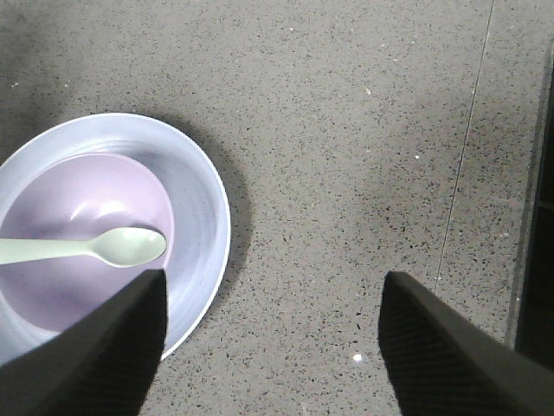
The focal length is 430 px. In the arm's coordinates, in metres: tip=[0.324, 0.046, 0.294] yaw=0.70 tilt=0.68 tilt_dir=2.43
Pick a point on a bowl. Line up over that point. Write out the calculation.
Bowl: pixel (91, 194)
Where the gripper would land: (306, 317)
Offset right in the image ≈ -0.187 m
Offset up in the image ≈ 0.103 m
Image right, in the arm's axes = (cos(yaw), sin(yaw)) = (cos(0.70), sin(0.70)) = (0.765, 0.644)
Image up, in the arm's axes = (-sin(yaw), cos(yaw)) = (-0.644, 0.765)
Move = offset right × image right + offset up × image up = -0.187 × (0.765, 0.644) + 0.103 × (-0.644, 0.765) = (-0.209, -0.042) m
Target = tip + move = (0.324, 0.046) + (-0.209, -0.042) = (0.115, 0.004) m
Length of the move = √((-0.209)² + (-0.042)²) = 0.213 m
Lined up to begin with (within 0.02 m)? 0.213 ≥ 0.02, so no
